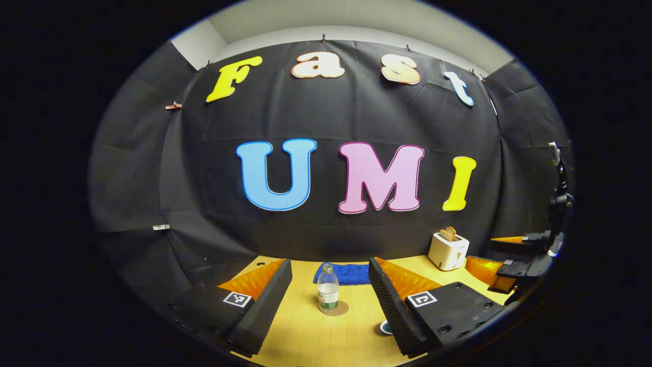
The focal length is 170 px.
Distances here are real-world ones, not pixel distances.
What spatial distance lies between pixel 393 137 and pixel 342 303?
73.0 cm

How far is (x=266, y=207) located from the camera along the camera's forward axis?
0.628 meters

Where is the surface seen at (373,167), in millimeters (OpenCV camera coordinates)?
(184, -80, 600)

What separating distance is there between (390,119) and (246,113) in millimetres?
622

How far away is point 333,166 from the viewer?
0.611 m

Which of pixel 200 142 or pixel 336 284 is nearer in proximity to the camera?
pixel 336 284

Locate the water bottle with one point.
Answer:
[328,288]

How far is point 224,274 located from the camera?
581 millimetres

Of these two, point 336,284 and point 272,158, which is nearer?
point 336,284

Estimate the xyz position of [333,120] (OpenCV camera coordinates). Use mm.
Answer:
(31, -292, 583)

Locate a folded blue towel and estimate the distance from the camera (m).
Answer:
(349, 273), 0.576 m

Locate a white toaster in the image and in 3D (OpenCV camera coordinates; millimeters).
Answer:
[448, 250], at (522, 313, 486)

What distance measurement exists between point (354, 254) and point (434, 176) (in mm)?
539

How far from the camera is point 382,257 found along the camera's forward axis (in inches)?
26.40

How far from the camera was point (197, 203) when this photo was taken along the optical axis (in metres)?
0.623

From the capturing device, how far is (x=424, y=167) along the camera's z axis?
59.2 cm

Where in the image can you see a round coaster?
(340, 309)

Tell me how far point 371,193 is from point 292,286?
53.1 centimetres

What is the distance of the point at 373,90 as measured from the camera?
0.551 metres

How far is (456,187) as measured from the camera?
0.586 meters
